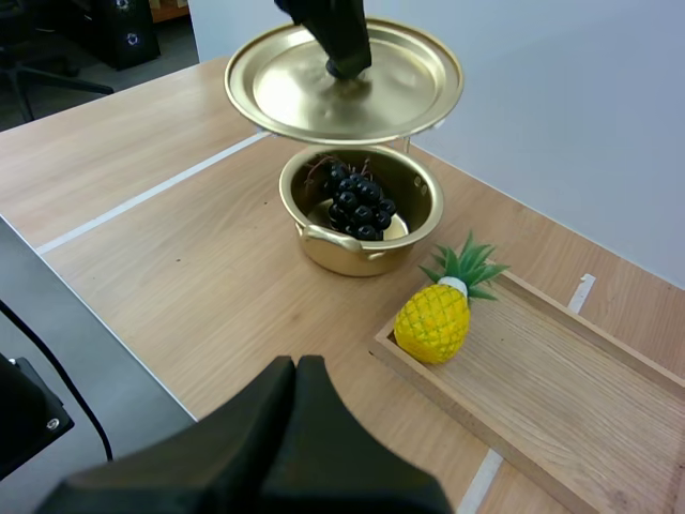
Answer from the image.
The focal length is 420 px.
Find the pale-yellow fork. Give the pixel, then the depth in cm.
I can't find the pale-yellow fork in this picture.
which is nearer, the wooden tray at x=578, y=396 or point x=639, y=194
The wooden tray at x=578, y=396.
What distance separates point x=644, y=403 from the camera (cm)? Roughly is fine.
Its depth is about 36 cm.
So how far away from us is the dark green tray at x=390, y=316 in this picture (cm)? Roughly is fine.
This image doesn't seem to have a dark green tray in it.
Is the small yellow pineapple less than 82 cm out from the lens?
Yes
